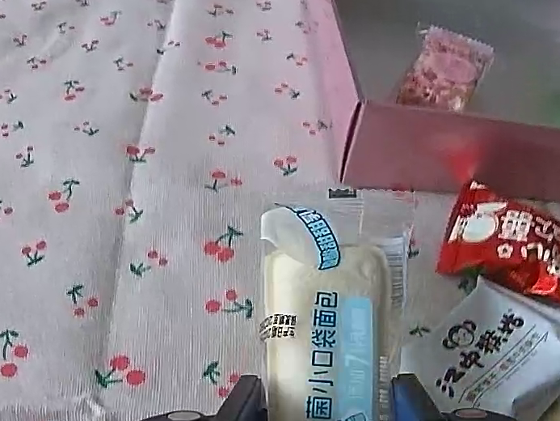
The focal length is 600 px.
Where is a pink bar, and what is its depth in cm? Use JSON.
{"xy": [444, 75], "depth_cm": 29.1}
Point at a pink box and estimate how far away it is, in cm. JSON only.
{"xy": [541, 163], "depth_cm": 26.7}
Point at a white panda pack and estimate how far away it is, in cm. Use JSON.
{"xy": [494, 355], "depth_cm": 19.6}
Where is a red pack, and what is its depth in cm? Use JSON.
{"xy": [526, 249], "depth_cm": 23.1}
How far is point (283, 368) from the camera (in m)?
0.15
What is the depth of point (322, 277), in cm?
15.4
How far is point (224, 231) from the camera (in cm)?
24.2
